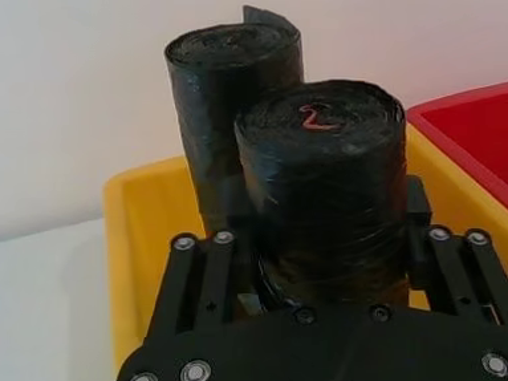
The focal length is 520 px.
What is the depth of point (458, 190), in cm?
29.1
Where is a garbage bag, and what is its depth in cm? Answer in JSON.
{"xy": [322, 166], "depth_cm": 13.8}
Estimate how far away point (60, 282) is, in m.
0.332
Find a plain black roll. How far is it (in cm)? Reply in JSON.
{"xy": [228, 88], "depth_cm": 18.3}
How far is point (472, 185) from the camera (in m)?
0.288
